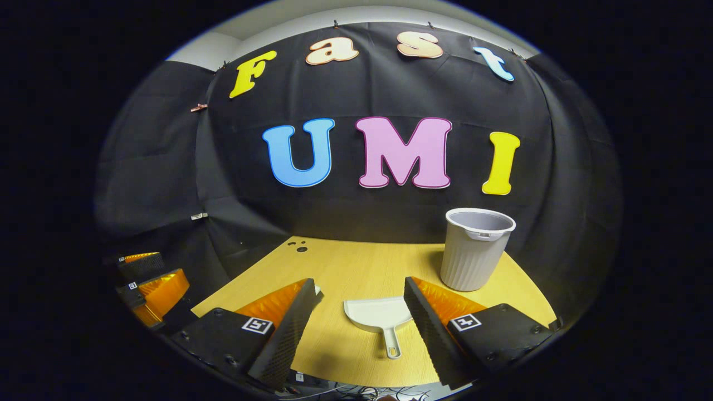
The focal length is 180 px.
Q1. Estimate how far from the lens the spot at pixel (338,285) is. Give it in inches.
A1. 21

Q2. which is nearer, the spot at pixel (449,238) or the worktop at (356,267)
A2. spot at pixel (449,238)

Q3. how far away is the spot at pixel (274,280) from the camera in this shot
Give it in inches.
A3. 21

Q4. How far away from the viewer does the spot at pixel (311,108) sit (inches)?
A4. 24

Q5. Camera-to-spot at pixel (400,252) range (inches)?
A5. 29

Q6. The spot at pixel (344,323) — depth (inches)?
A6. 14

